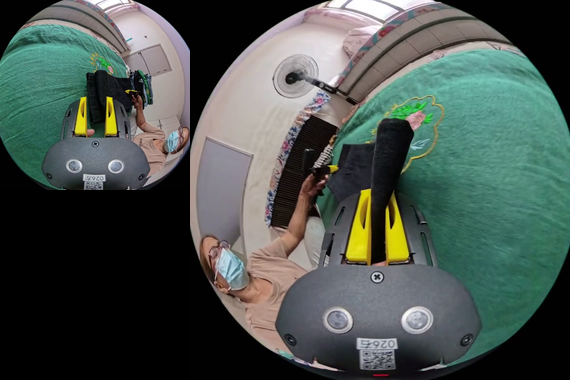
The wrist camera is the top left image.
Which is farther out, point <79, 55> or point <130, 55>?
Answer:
Point <130, 55>
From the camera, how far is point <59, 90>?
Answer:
0.182 metres
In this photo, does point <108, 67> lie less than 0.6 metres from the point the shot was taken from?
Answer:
Yes
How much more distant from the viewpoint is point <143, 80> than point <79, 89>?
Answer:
0.476 metres
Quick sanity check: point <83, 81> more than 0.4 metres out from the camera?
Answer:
No
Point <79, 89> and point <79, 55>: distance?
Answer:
0.205 metres
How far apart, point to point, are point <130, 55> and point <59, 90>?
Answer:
3.527 metres
